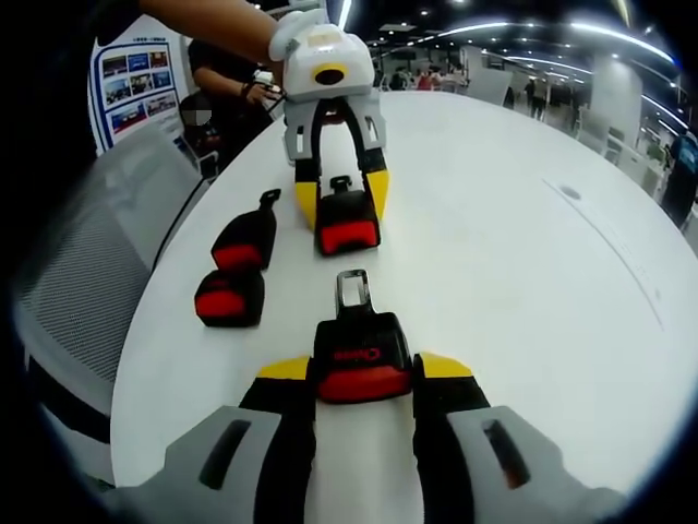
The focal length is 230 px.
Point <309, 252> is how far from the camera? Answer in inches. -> roughly 8.3 inches
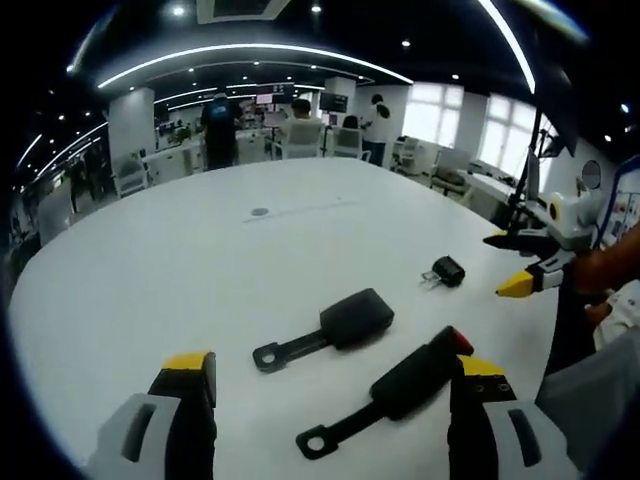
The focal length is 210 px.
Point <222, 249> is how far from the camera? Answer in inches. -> roughly 13.2 inches
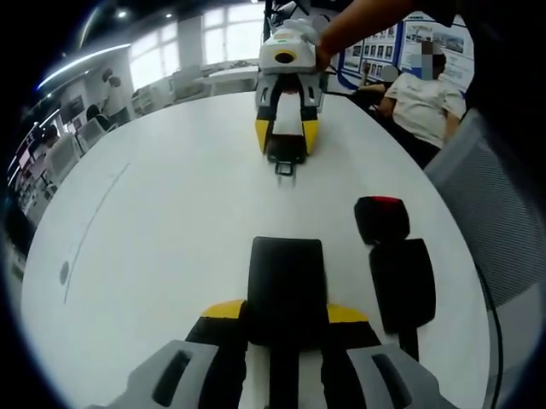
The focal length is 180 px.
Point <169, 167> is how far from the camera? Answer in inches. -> roughly 9.4 inches
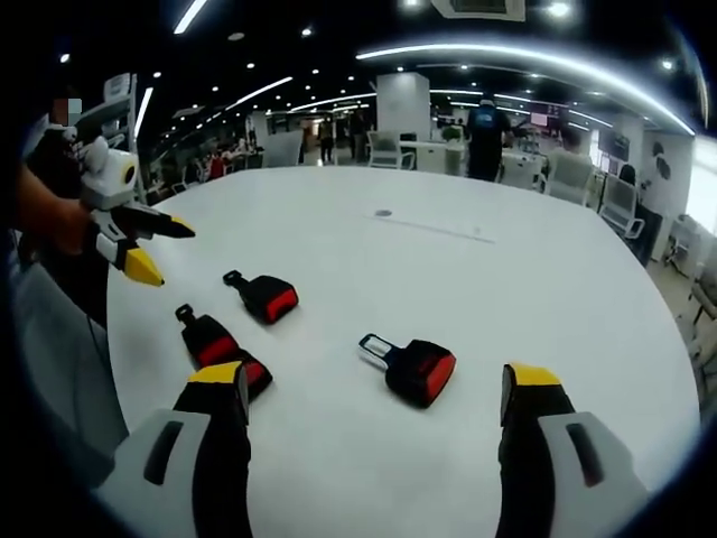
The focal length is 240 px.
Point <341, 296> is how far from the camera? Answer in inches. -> roughly 11.7 inches
